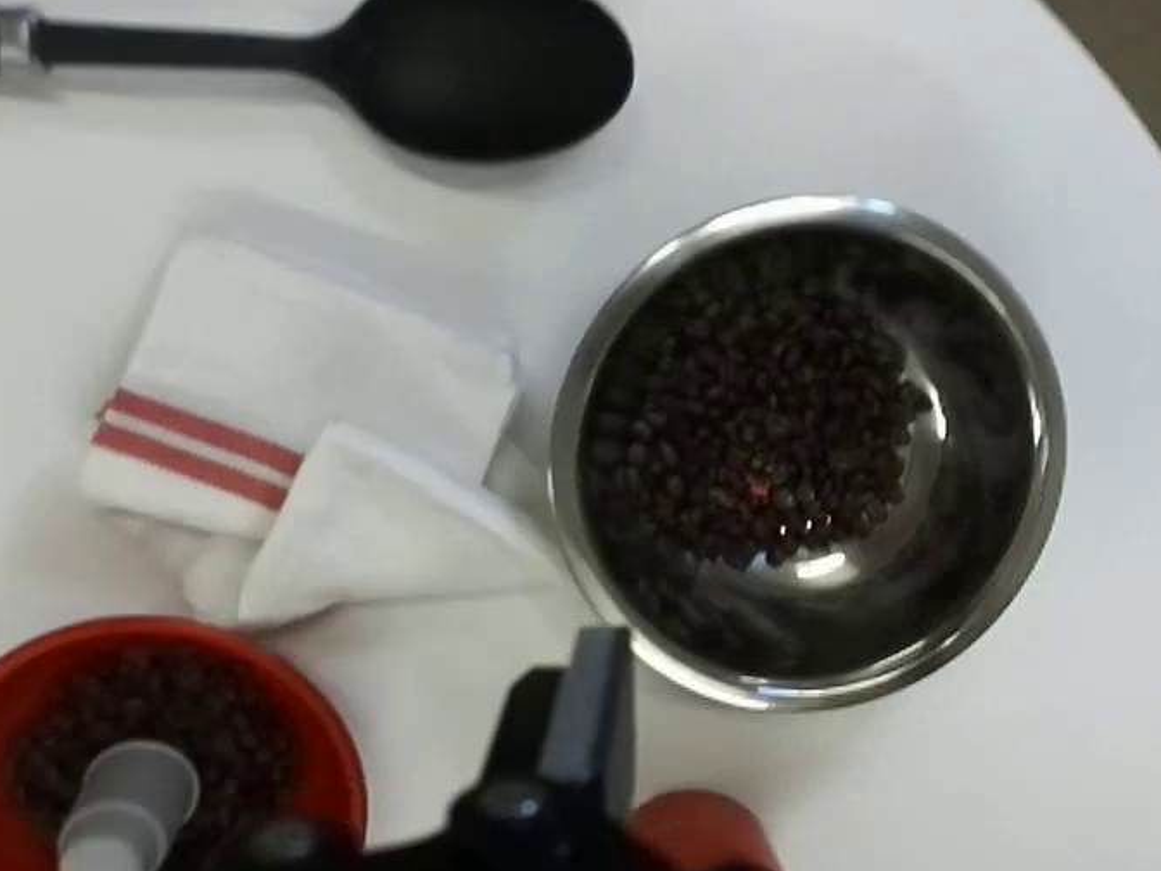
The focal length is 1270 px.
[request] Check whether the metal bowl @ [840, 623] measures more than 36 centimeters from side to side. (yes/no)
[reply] No
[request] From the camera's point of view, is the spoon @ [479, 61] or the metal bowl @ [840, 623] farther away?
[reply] The metal bowl
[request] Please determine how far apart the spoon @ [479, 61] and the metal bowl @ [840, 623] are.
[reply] Approximately 25.8 centimeters
